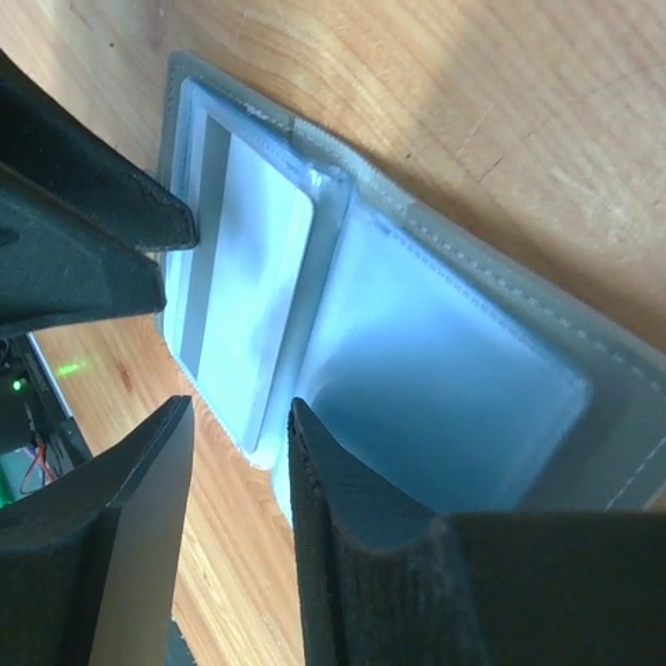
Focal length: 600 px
> How far to go forward till I'm level with the grey card holder located at 348,308?
Estimated 0.9 cm.
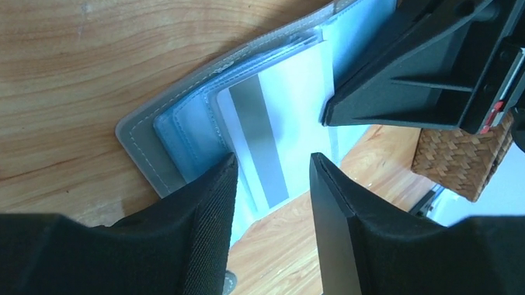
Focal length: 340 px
> How far to go forward till I'm level with the woven basket located at 457,157?
Estimated 12.5 cm.
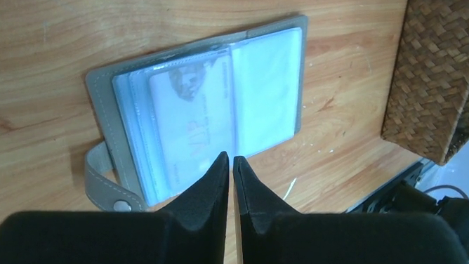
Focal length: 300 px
> How far to go forward till I'm level with the grey card holder located at 225,78?
Estimated 6.6 cm.
